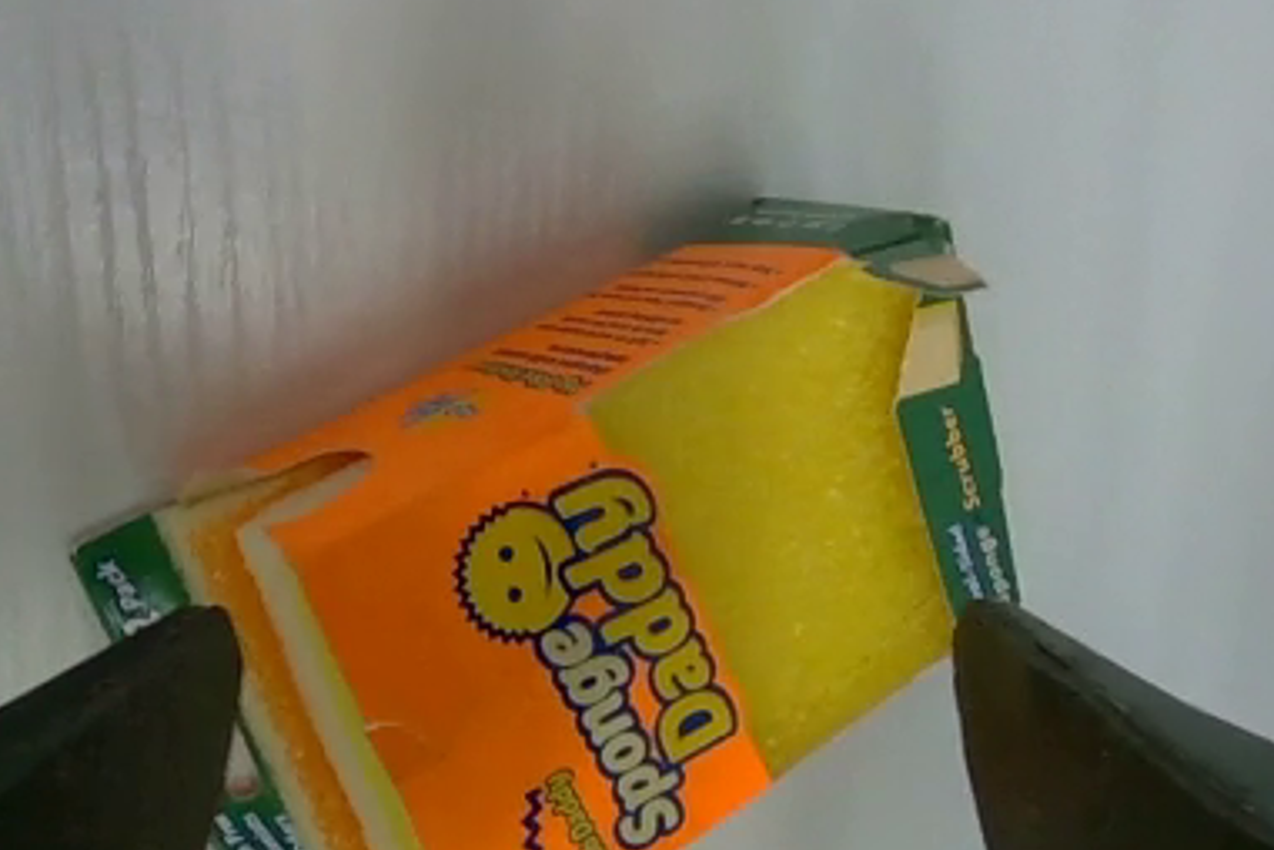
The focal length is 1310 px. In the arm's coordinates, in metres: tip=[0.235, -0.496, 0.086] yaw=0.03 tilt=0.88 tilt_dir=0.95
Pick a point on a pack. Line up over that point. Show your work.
Pack: pixel (600, 604)
Going straight down, the gripper lands at: (500, 597)
Error right in the picture ~ 0.014 m
Error up in the picture ~ -0.003 m
Picture right, in the arm's axes = (cos(yaw), sin(yaw)) = (cos(0.03), sin(0.03)) = (1.000, 0.030)
Picture up, in the arm's axes = (-sin(yaw), cos(yaw)) = (-0.030, 1.000)
Move = error right * picture right + error up * picture up = 0.014 * (1.000, 0.030) + (-0.003) * (-0.030, 1.000) = (0.014, -0.003) m
New position = tip + move = (0.235, -0.496) + (0.014, -0.003) = (0.249, -0.499) m
Length of the move = sqrt(0.014**2 + (-0.003)**2) = 0.014 m
Lined up already (within 0.02 m)? 0.014 < 0.02, so yes
